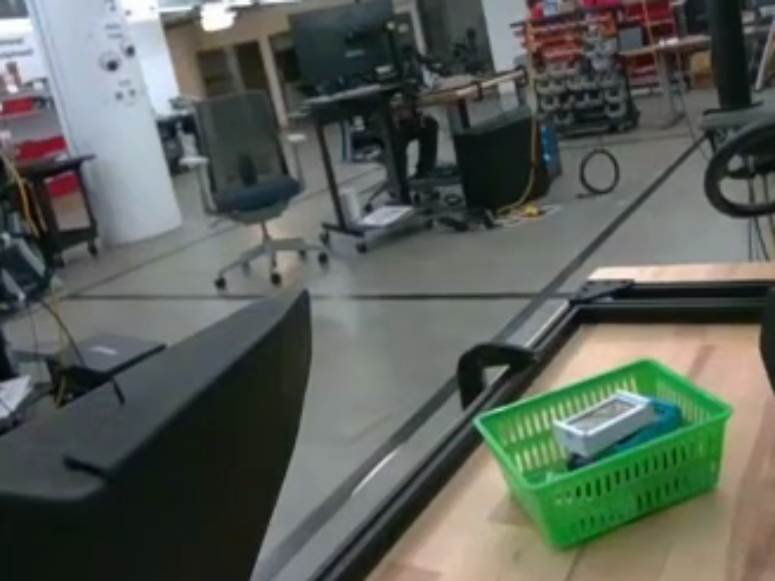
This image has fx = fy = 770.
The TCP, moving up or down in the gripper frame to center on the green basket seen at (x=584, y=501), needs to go 0.302 meters down.
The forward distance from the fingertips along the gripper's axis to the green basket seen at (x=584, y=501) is 0.290 meters.
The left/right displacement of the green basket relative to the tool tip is 0.060 meters to the right.
